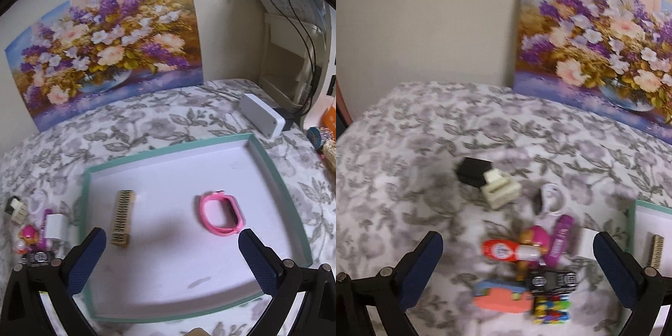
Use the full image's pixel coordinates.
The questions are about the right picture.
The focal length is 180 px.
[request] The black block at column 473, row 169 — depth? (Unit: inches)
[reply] 11in.
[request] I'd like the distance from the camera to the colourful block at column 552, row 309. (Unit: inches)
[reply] 6in.
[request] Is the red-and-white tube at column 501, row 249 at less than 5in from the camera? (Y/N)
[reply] N.
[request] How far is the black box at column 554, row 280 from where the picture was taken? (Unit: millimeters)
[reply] 173mm.
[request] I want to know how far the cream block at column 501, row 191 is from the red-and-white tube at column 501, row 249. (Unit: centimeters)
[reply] 8cm.
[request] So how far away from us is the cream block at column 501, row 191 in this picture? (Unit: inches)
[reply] 10in.
